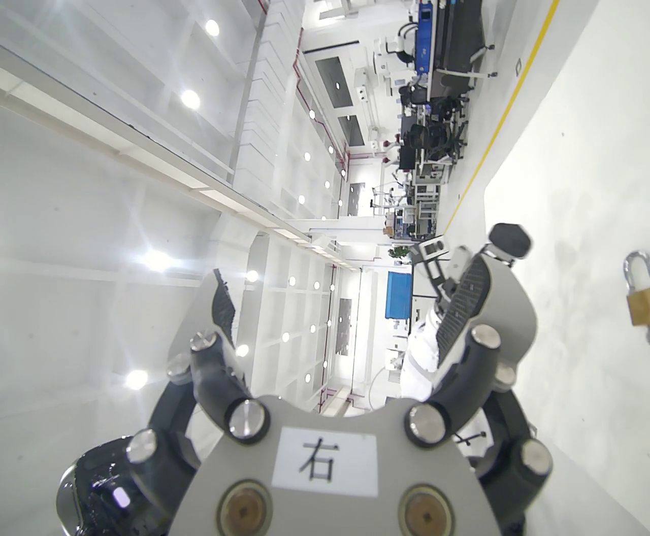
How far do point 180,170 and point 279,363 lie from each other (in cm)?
502.9

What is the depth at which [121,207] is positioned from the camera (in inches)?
125.34

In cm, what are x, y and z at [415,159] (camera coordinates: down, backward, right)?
(-209.8, -545.5, 199.4)

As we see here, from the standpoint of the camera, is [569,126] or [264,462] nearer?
[264,462]

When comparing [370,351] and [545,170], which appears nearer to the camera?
[545,170]

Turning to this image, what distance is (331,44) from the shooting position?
589.4 cm

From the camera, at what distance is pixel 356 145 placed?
8.493m

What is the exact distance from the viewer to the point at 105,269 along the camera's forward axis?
2986mm

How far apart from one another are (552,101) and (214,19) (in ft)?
20.023

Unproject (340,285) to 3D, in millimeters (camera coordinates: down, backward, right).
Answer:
(1140, -8415, 489)

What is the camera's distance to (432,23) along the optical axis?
3.089 m

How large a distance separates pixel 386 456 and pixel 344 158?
363.17 inches

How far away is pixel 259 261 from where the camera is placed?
5.374 metres

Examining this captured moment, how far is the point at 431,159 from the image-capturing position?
5081 millimetres

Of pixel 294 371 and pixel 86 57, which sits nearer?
pixel 86 57

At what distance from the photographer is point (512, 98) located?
92.18 inches

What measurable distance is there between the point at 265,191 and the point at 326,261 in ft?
11.755

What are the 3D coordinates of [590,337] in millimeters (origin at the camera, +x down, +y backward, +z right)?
(117, -299, 354)

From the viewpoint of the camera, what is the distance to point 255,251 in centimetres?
540.7

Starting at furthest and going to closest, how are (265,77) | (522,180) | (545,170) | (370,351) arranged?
(370,351) → (265,77) → (522,180) → (545,170)

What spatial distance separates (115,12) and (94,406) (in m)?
5.094

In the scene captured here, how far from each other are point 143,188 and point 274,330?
159.66 inches

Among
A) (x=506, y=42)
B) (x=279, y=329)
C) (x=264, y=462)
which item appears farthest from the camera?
(x=279, y=329)
